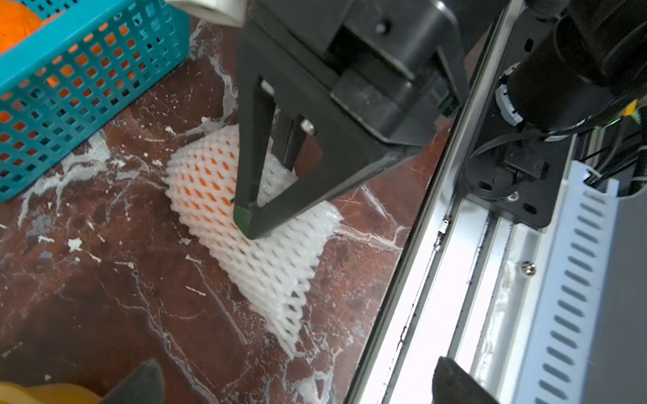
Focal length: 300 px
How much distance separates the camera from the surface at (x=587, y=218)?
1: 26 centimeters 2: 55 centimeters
1: 26 centimeters

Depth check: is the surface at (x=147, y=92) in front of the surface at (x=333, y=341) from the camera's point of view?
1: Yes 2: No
2: No

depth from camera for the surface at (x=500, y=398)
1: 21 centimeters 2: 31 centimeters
1: 21 centimeters

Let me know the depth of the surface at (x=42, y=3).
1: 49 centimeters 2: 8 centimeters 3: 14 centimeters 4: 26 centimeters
4: 26 centimeters

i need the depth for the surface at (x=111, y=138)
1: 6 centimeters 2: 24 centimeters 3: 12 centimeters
2: 24 centimeters

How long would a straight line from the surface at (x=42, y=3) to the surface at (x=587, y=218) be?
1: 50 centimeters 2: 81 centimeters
1: 50 centimeters

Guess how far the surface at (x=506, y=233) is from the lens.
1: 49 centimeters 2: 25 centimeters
2: 25 centimeters

